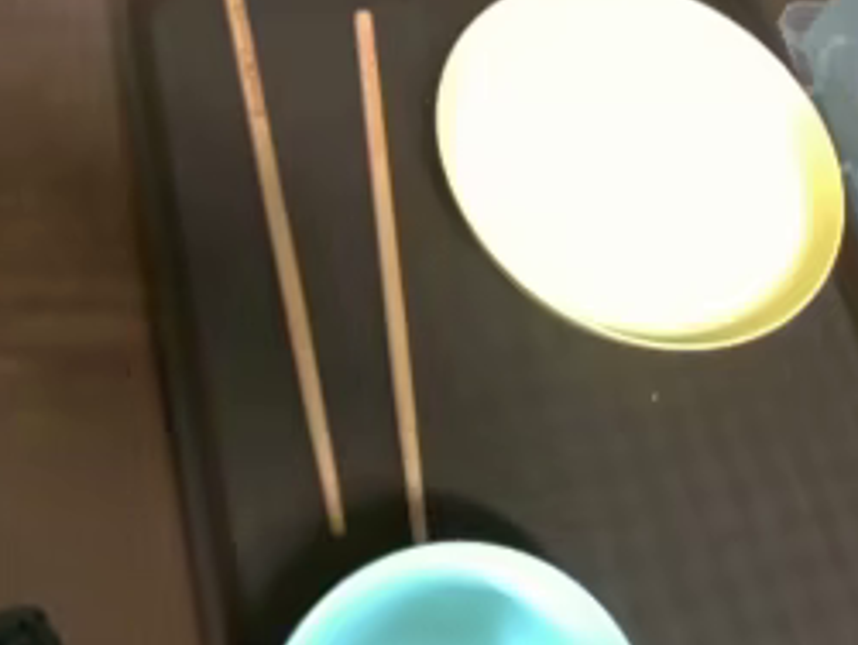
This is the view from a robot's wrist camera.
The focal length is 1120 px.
**Question:** Rotate the picture 90 degrees clockwise: which edge, top or bottom, is the yellow plate at column 629, row 132 now closer to?
[1] bottom
[2] top
**Answer:** 1

**Question:** Measured horizontally, which side edge of the photo is a shorter distance from the yellow plate at column 629, row 132: right or left?
[1] right
[2] left
**Answer:** 1

